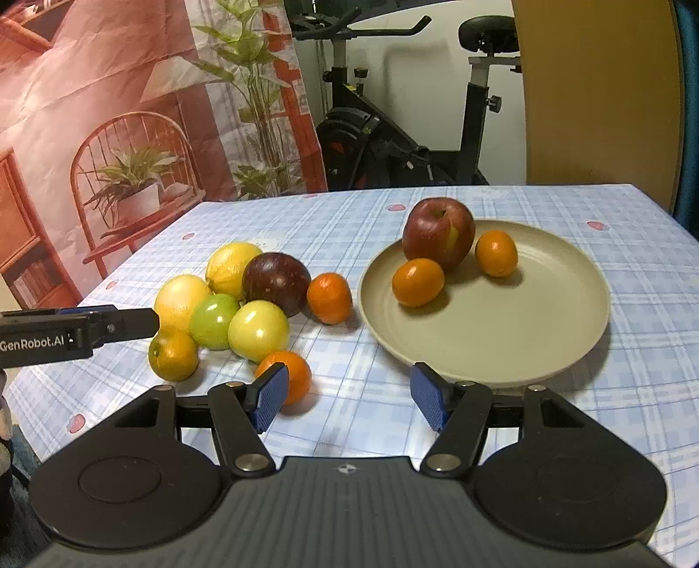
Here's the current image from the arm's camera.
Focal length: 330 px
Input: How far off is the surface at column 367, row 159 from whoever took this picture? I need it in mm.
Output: 1221 mm
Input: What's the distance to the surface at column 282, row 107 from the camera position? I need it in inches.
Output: 41.7 in
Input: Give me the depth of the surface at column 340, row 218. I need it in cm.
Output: 43.8 cm
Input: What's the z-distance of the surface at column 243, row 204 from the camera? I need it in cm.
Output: 59.7 cm
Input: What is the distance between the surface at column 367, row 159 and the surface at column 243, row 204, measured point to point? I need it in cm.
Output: 76.8 cm
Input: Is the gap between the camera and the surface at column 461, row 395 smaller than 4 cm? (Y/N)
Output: N
